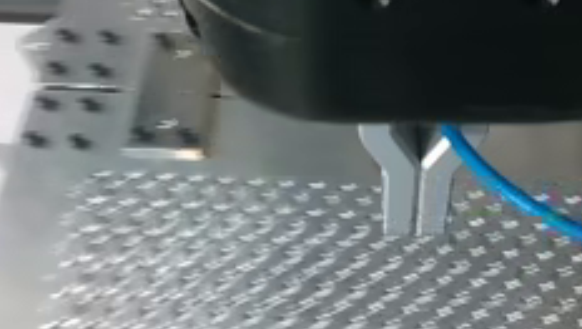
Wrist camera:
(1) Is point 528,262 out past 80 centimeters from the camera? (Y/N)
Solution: N
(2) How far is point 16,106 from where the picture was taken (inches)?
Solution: About 22.4 inches.
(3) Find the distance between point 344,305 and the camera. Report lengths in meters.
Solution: Somewhere near 0.441 meters.
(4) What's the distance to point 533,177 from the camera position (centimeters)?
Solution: 47.2 centimeters from the camera.
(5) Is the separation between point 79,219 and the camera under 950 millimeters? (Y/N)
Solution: Y
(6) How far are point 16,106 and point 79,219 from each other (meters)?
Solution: That's roughly 0.126 meters.
